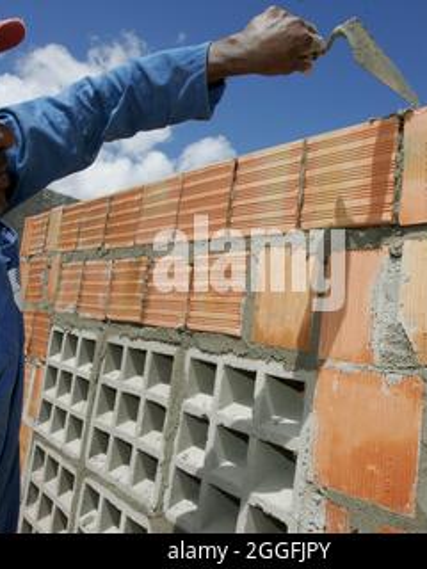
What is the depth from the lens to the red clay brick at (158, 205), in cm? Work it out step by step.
Edges: (162, 179), (152, 243)
True size parallel to the image plane ≈ 24.2 cm
Size in pixels = √((162 - 152)² + (243 - 179)²) = 65 px
Focal length ≈ 560 px
Depth = focal length · true size / size in pixels = 560 · 24.2 / 65 = 208.5 cm
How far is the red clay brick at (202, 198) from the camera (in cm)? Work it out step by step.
Edges: (221, 161), (209, 236)
True size parallel to the image plane ≈ 24.5 cm
Size in pixels = √((221 - 209)² + (236 - 161)²) = 76 px
Depth = focal length · true size / size in pixels = 560 · 24.5 / 76 = 180.5 cm
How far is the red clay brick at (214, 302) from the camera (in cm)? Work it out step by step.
Edges: (214, 253), (214, 332)
True size parallel to the image plane ≈ 24.2 cm
Size in pixels = 332 - 253 = 79 px
Depth = focal length · true size / size in pixels = 560 · 24.2 / 79 = 171.5 cm
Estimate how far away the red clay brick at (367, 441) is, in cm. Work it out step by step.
Edges: (374, 370), (374, 504)
True size parallel to the image plane ≈ 29.9 cm
Size in pixels = 504 - 370 = 134 px
Depth = focal length · true size / size in pixels = 560 · 29.9 / 134 = 125.0 cm
